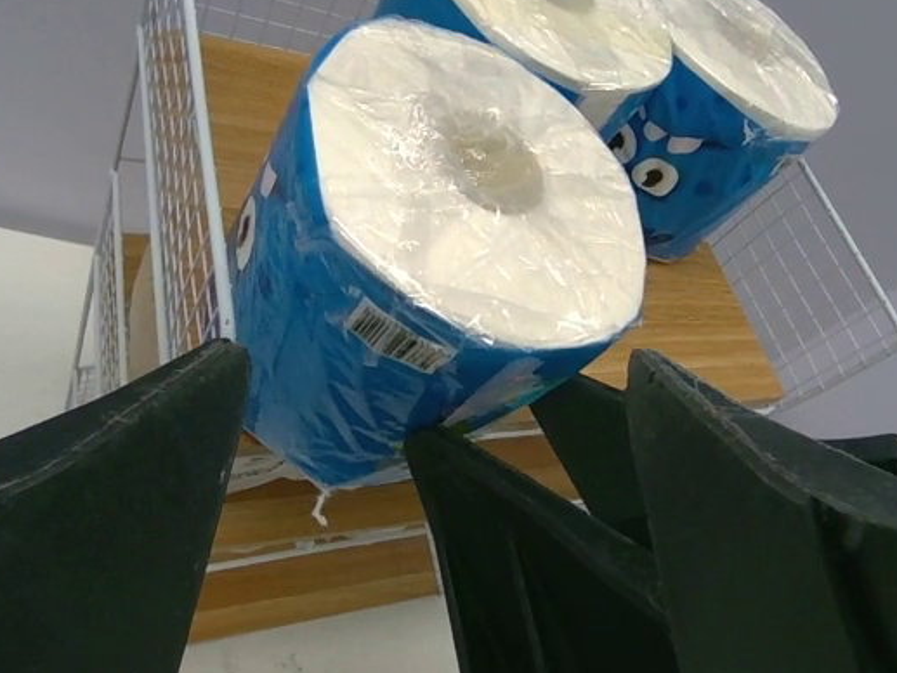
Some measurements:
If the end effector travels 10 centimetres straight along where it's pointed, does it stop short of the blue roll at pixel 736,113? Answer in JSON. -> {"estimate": true}
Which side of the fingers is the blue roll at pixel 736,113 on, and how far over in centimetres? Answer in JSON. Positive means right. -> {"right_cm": 11.7}
